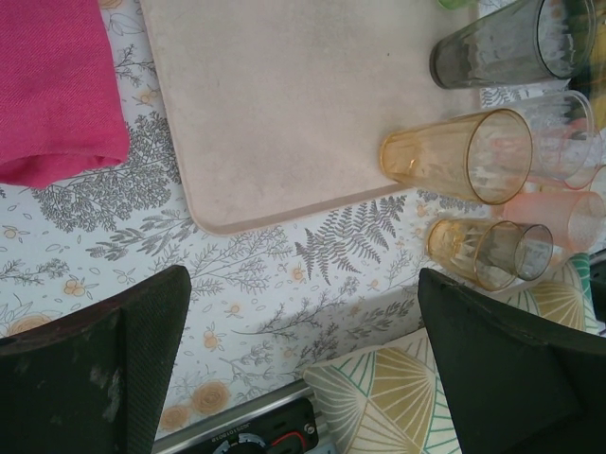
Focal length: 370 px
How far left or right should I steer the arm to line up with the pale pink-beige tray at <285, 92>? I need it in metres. Left: 0.019 metres
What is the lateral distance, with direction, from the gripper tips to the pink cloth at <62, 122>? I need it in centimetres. Left: 18.1 centimetres
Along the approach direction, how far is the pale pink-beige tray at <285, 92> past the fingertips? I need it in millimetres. 264 millimetres
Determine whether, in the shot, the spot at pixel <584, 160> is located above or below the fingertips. Above
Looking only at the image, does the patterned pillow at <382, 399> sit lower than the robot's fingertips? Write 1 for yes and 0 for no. 1
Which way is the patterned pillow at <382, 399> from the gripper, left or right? Right
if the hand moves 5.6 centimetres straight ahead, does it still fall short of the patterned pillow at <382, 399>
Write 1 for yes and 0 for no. 0
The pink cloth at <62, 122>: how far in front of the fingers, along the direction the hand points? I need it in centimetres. 15.3 centimetres
